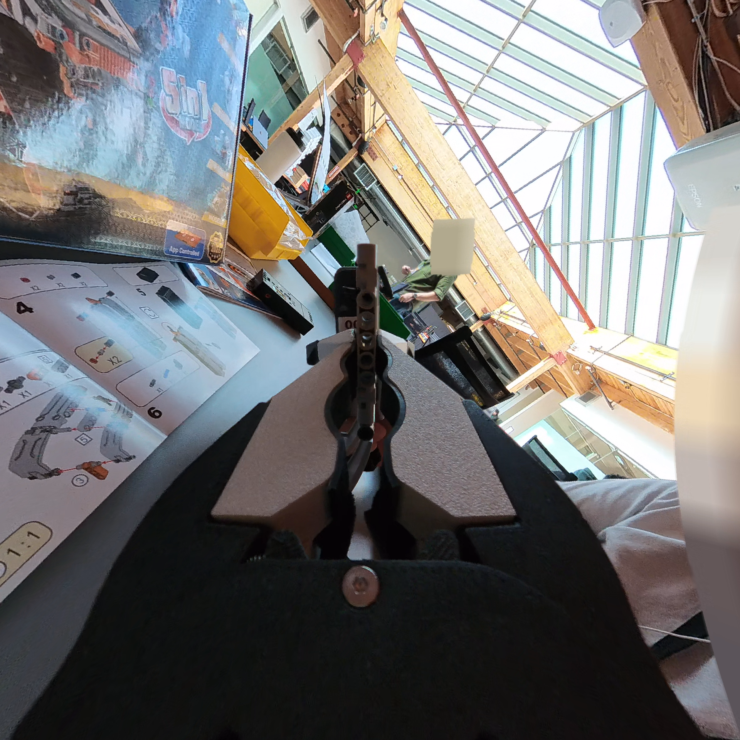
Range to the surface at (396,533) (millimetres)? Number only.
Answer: 306
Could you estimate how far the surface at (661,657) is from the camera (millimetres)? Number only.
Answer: 254
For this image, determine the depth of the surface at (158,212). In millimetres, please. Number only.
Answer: 229
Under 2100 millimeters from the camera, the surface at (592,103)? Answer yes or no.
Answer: no
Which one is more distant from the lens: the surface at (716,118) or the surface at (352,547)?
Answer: surface at (716,118)
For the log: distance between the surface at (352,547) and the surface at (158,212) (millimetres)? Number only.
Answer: 302
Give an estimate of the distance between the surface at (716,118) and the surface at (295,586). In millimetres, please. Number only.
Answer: 3128
